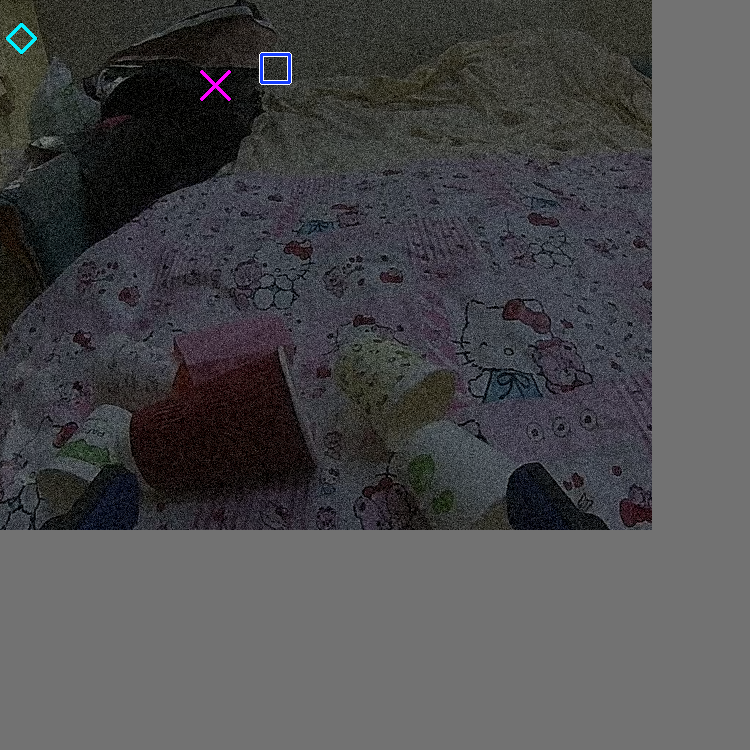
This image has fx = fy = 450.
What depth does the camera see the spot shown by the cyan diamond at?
Around 2542 mm
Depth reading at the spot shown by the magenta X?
Around 1127 mm
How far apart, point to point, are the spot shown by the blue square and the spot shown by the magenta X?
Around 490 mm
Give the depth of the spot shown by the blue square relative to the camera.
Around 1542 mm
